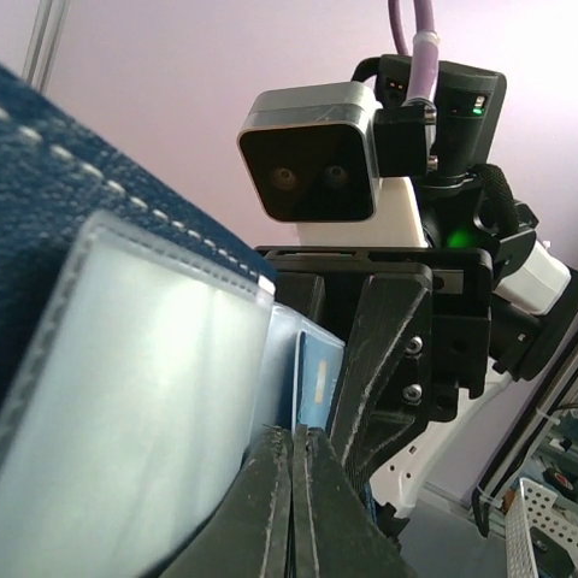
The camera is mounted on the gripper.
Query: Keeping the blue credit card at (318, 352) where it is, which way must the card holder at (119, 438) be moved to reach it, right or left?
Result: right
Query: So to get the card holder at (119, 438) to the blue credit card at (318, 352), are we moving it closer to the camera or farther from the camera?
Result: farther
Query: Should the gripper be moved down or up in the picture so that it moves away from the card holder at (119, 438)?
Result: down
